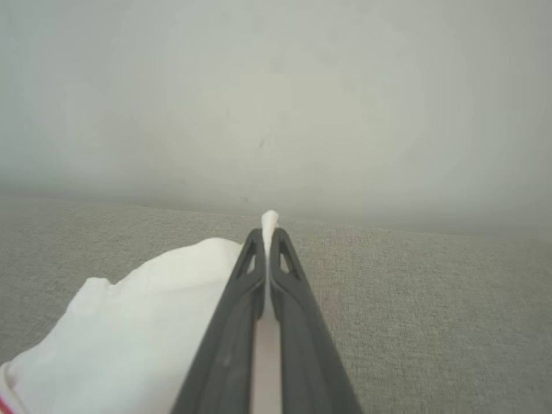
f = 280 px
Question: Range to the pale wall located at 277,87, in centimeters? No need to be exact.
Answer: ~28 cm.

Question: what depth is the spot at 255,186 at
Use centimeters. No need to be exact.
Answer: ~37 cm.

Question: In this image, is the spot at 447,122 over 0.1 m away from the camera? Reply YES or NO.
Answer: YES.

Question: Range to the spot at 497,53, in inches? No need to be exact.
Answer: ~9 in.

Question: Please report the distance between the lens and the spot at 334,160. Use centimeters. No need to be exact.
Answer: ~33 cm.

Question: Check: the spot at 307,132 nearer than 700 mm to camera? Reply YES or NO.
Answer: YES.

